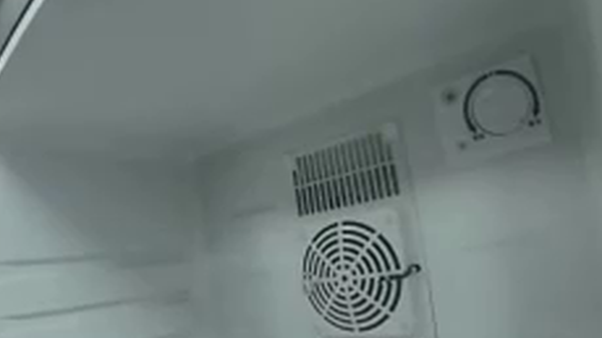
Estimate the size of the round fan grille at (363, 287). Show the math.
Physical span: about 8.2 cm
Edges: (312, 237), (392, 316)
Apparent span = sqrt((392 - 312)^2 + (316 - 237)^2) = 112 px
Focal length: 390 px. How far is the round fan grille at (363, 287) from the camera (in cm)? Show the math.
Depth = focal length * physical span / apparent span = 390 * 8.2 / 112 = 28.6 cm
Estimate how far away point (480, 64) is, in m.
0.229
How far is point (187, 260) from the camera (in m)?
0.378
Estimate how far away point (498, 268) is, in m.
0.222
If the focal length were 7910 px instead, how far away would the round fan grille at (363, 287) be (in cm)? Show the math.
Depth = focal length * physical span / apparent span = 7910 * 8.2 / 112 = 579.1 cm
